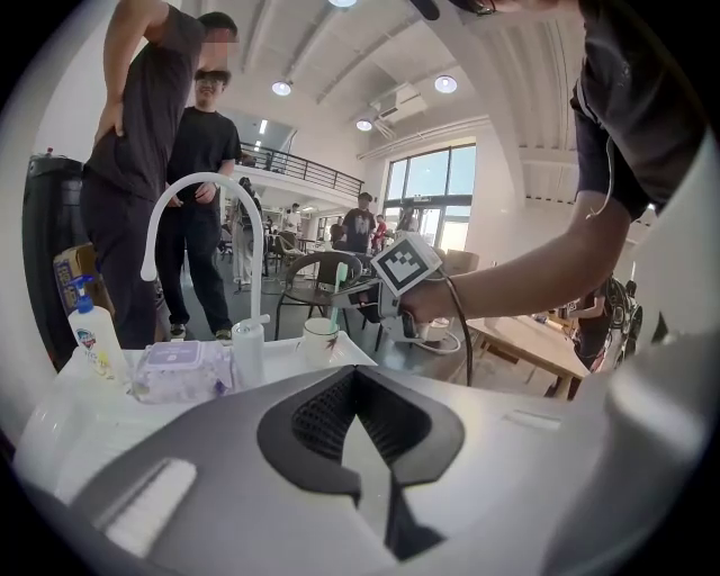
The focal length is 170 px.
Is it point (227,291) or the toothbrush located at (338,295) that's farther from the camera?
point (227,291)
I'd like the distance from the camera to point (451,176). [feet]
approximately 13.6 feet
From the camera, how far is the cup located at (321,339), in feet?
approximately 1.1 feet
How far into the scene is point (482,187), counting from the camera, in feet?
approximately 10.8 feet
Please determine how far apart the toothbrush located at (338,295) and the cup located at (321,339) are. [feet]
approximately 0.3 feet
